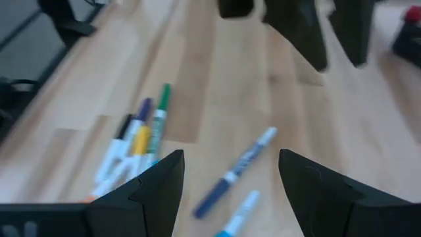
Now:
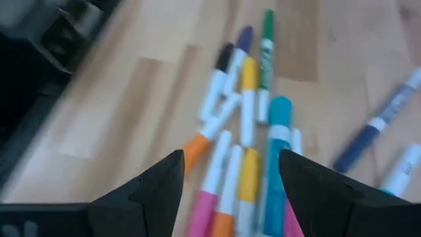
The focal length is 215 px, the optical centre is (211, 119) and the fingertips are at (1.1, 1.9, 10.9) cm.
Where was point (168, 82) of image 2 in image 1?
[77, 149]
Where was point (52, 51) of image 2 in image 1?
out of view
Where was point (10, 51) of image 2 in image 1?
out of view
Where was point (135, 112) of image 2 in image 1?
[45, 177]
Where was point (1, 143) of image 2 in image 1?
out of view
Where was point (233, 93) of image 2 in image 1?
[126, 157]
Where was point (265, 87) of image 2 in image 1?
[151, 151]
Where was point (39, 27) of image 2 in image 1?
out of view
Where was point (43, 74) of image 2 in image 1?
out of view
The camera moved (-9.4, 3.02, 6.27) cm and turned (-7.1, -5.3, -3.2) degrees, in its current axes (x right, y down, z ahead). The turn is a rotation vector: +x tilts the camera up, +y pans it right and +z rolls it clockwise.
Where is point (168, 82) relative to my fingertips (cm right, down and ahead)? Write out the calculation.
Same point in image 1: (77, 149)
Lens distortion: small
Without the rotation = (77, 149) rotated by (7.1, 5.3, 3.2) degrees = (103, 115)
Parallax in x = 103 - 168 = -65 px
Pixels from centre = 103 - 211 = -108 px
Depth = (focal length · move right - pixels from centre · move ahead) / parallax = (215 · (-9.4) - (-108) · 6.27) / (-65) = (-2021 - (-677.16)) / (-65) = -1343.84 / (-65) = 20.7 cm
Right of the camera = (x - centre x) · depth / focal length = (168 - 211) · 20.7 / 215 = -4.1 cm
Down from the camera = (y - centre y) · depth / focal length = (82 - 119) · 20.7 / 215 = -3.6 cm
From the fingertips = (right, down, depth) - fingertips = (-4.1, -3.6, 20.7) - (1.1, 1.9, 10.9) = (-5.2, -5.5, 9.8) cm
Would the fingertips close on that exact spot? no
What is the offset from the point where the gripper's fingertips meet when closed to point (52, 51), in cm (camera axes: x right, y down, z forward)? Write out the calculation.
Same point in image 1: out of view, so can't triangulate
Estimated depth ≈ 18.0 cm
Right of the camera ≈ -13.5 cm
Down from the camera ≈ -5.8 cm
From the fingertips = (right, down, depth) - fingertips = (-13.5, -5.8, 18.0) - (1.1, 1.9, 10.9) = (-14.6, -7.7, 7.1) cm
Would the fingertips close on that exact spot? no
